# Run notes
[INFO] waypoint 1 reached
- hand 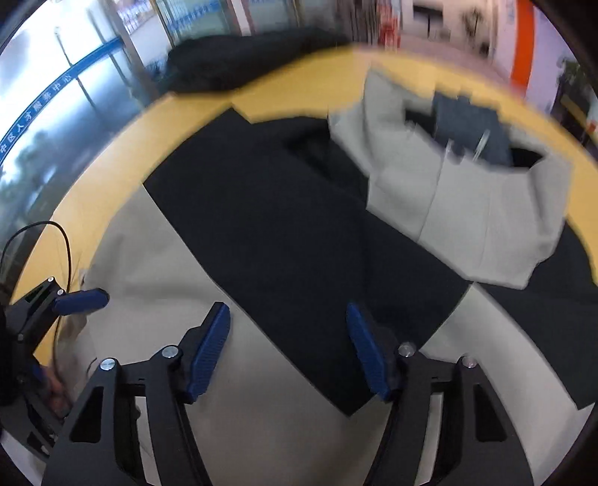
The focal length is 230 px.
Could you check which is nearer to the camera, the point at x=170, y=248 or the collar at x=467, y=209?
collar at x=467, y=209
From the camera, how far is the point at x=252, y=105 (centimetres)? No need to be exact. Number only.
30
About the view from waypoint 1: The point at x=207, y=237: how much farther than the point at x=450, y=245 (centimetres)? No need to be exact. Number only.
4
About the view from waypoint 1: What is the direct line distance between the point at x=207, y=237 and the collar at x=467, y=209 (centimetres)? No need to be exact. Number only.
18
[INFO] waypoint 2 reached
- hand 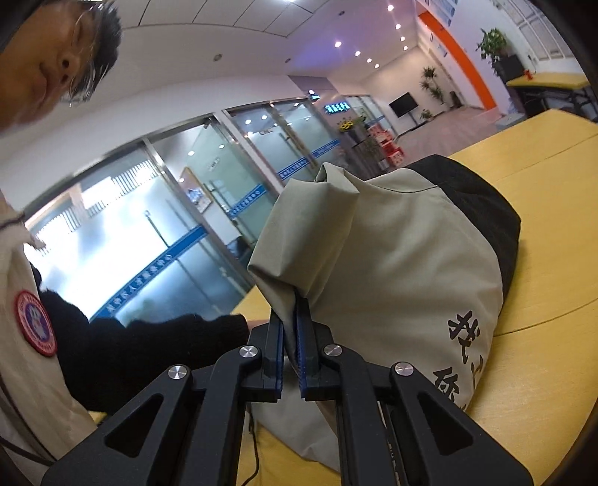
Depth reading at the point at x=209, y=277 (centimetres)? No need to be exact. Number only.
187
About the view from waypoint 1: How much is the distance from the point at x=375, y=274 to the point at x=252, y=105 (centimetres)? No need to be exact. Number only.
30
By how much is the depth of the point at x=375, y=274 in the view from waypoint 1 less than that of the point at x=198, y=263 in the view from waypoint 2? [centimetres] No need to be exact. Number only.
170
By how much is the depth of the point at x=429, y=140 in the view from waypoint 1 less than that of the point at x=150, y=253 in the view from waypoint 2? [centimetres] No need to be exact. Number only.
141
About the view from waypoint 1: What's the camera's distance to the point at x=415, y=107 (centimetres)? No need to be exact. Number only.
18
